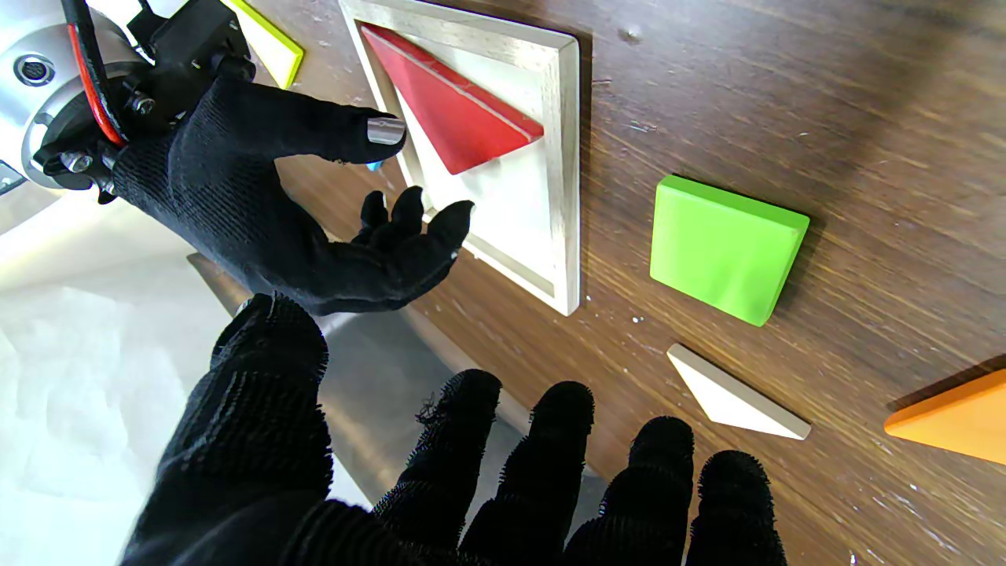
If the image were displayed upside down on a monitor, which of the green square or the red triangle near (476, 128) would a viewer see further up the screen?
the green square
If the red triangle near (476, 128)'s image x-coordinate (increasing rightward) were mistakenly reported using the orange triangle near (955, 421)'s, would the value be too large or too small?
too large
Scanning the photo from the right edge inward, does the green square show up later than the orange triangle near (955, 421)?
yes
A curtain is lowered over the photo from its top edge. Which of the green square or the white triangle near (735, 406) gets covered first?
the green square
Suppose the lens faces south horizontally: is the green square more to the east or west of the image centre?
west
